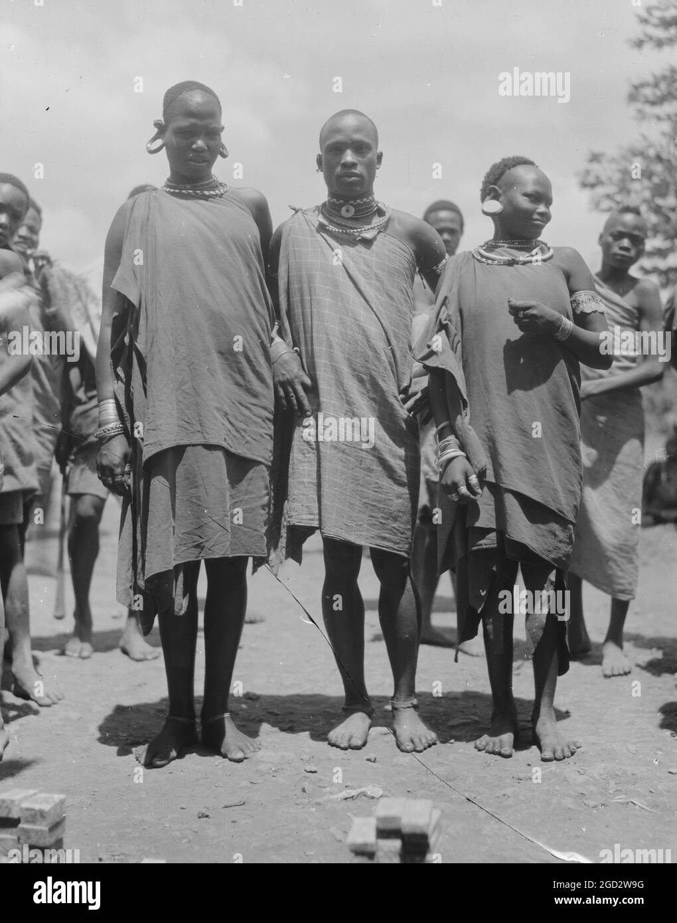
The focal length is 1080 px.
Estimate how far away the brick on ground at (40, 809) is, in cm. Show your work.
Opposite edges: (20, 809), (65, 809)
Actual size ≈ 11.1 cm
Apparent size = 65 - 20 = 45 px
Distance from the camera = focal length × actual size / apparent size = 1080 × 11.1 / 45 = 266.4 cm
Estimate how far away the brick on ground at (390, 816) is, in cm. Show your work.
Opposite edges: (388, 798), (388, 838)
Actual size ≈ 9.5 cm
Apparent size = 838 - 798 = 40 px
Distance from the camera = focal length × actual size / apparent size = 1080 × 9.5 / 40 = 256.5 cm
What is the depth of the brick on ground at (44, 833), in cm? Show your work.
Opposite edges: (17, 835), (65, 829)
Actual size ≈ 12.0 cm
Apparent size = √((65 - 17)² + (835 - 829)²) = 48 px
Distance from the camera = focal length × actual size / apparent size = 1080 × 12.0 / 48 = 270.0 cm
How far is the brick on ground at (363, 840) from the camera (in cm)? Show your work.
Opposite edges: (362, 816), (362, 857)
Actual size ≈ 9.6 cm
Apparent size = 857 - 816 = 41 px
Distance from the camera = focal length × actual size / apparent size = 1080 × 9.6 / 41 = 252.9 cm
